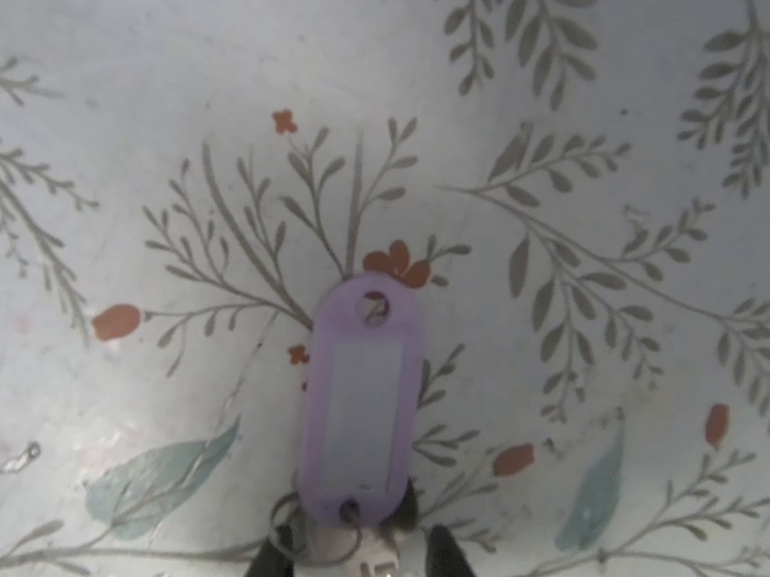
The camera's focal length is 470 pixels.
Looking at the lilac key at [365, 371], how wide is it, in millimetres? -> 23 millimetres.
